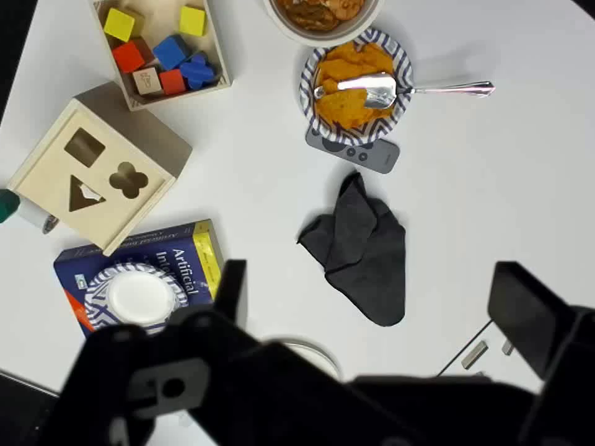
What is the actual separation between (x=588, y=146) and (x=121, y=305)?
2.449 ft

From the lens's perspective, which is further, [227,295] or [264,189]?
[264,189]

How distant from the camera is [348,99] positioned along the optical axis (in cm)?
61.8

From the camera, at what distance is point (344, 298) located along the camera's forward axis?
0.782 metres

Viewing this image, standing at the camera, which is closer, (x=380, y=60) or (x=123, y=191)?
(x=123, y=191)

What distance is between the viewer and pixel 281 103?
63.9cm

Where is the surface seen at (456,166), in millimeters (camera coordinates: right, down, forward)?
(240, -85, 699)

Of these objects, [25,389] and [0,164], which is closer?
[0,164]

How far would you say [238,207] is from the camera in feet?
2.288

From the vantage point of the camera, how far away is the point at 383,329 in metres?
0.816

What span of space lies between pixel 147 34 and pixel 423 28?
0.364m

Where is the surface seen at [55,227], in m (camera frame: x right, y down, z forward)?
(-0.373, 0.006, 0.687)

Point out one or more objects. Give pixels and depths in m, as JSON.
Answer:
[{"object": "folded black cloth", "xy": [367, 259], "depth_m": 0.710}]

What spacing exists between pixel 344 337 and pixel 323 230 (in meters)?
0.233

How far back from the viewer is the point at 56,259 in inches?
26.49

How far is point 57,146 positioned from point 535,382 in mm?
918

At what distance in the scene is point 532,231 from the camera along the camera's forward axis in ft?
2.479

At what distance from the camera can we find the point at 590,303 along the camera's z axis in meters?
0.825
